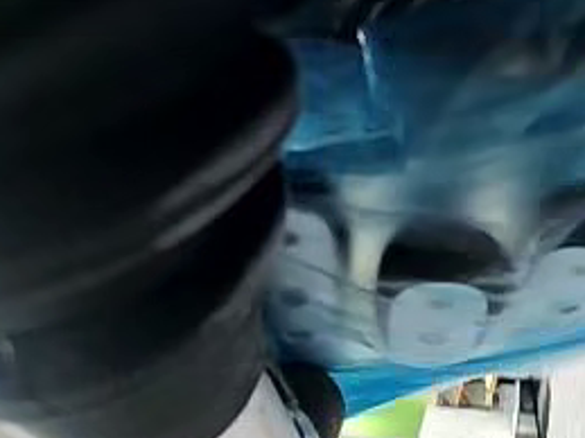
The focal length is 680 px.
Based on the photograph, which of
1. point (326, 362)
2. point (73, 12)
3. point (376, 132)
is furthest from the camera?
point (326, 362)

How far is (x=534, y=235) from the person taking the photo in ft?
0.34

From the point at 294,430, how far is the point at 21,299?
5.8 cm

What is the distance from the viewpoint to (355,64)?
0.271ft

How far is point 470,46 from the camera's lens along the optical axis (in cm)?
7.9

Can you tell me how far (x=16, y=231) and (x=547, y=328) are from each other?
0.10m

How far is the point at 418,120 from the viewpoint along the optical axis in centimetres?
8.8

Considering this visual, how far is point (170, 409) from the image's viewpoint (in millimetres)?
74

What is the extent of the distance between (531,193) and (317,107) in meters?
0.04

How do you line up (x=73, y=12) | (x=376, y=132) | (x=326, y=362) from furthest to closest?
(x=326, y=362), (x=376, y=132), (x=73, y=12)

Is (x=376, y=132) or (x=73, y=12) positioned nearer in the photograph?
(x=73, y=12)

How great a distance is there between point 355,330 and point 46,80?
0.263ft

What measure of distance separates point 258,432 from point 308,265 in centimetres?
2.6

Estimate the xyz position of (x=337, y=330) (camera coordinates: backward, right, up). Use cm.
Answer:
(-11.9, 0.8, -2.0)

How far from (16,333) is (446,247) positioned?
64 millimetres

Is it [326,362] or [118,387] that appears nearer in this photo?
[118,387]

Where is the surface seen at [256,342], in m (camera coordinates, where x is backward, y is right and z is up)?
(-0.078, -0.004, -0.014)

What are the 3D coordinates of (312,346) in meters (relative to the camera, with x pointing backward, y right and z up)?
(-0.121, 0.003, -0.023)

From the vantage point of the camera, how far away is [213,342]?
69mm

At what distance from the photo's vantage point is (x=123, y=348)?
0.07 metres

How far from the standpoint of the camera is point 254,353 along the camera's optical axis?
79 millimetres

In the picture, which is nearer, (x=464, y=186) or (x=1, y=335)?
(x=1, y=335)

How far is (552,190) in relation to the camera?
9.7cm
